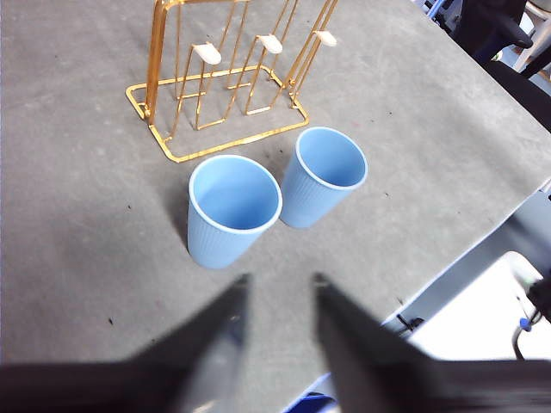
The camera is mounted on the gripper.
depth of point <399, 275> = 49 centimeters
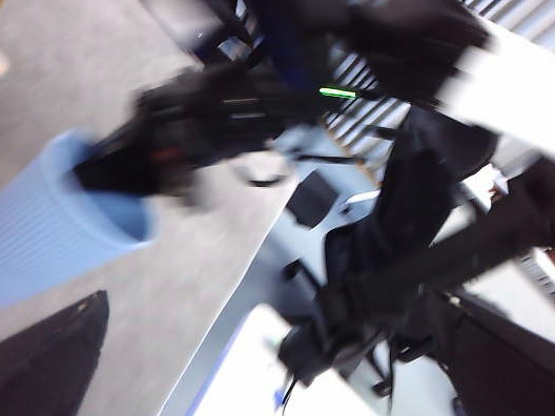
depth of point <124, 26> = 83 centimeters
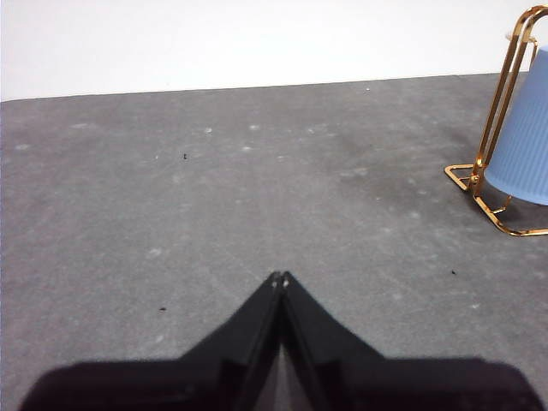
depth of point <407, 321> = 27 centimeters
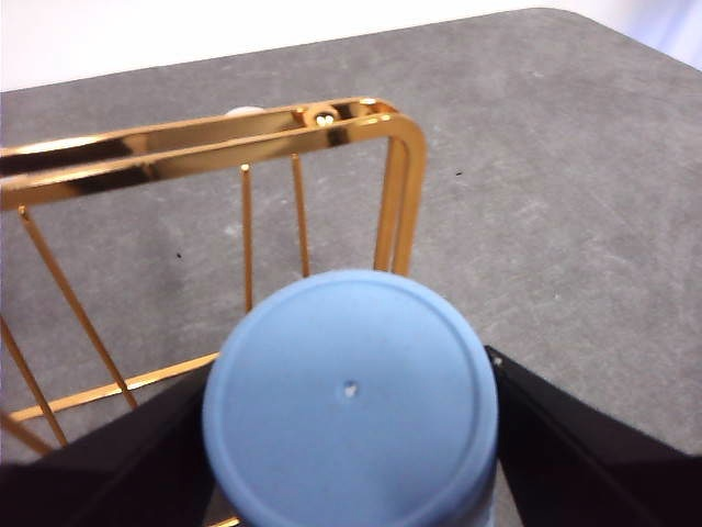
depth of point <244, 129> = 12 centimeters
